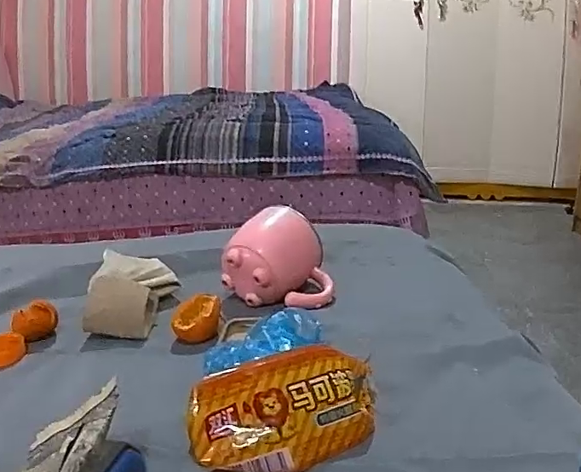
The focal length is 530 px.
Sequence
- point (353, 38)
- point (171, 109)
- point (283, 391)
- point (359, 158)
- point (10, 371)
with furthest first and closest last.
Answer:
point (353, 38)
point (171, 109)
point (359, 158)
point (10, 371)
point (283, 391)

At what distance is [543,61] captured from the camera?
2.55m

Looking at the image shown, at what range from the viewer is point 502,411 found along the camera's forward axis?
0.999 ft

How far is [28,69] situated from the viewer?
123.28 inches

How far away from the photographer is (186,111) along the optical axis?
6.215ft

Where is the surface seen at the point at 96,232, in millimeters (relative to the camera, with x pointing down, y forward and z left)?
(-19, 1373, 532)

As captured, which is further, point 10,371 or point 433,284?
point 433,284

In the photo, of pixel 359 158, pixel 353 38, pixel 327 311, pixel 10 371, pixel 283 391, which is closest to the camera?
pixel 283 391

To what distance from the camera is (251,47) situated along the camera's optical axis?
3141 mm

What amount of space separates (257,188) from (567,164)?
2185mm

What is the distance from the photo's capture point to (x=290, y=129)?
54.56 inches

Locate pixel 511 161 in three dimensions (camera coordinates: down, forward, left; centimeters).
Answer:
(-43.8, 273.3, -121.8)

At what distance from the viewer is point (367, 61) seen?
8.457 feet

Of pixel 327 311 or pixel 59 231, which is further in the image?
pixel 59 231

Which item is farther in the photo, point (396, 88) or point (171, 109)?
point (396, 88)

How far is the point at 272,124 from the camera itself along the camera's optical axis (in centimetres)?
141.0

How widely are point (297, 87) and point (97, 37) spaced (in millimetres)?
1363

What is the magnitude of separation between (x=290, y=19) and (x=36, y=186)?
223.4 centimetres

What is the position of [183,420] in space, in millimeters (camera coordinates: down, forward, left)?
(114, 311, 69)

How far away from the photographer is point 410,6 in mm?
2491

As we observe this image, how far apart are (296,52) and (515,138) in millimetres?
1428

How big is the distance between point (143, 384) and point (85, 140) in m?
1.24

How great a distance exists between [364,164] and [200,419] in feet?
3.67
